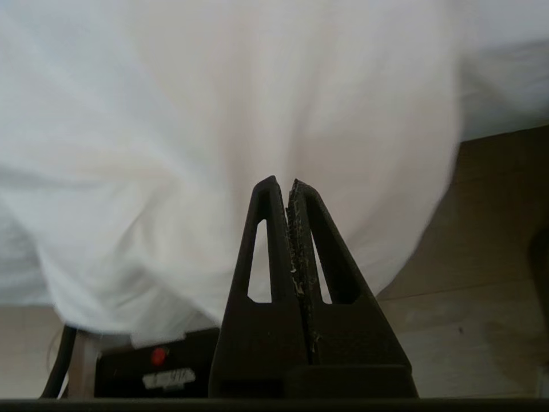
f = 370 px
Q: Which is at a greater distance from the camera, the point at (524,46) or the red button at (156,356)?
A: red button at (156,356)
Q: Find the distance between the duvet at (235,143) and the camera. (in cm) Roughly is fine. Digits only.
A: 21
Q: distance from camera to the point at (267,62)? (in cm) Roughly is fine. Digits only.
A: 20
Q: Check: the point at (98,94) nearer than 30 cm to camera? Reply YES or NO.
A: YES
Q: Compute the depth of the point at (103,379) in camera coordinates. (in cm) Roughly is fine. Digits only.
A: 67
